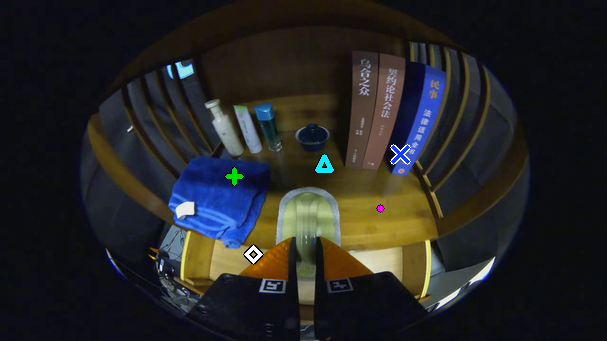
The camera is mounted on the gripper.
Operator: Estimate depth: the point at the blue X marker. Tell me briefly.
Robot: Maybe 250 mm.
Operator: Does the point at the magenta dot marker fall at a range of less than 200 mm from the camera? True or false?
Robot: False.
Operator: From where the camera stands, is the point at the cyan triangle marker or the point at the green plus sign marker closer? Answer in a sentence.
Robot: The point at the green plus sign marker is nearer the lens.
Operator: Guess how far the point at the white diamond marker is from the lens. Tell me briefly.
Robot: 313 mm from the camera.
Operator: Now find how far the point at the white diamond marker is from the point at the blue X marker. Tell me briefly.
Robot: Estimated: 404 mm.
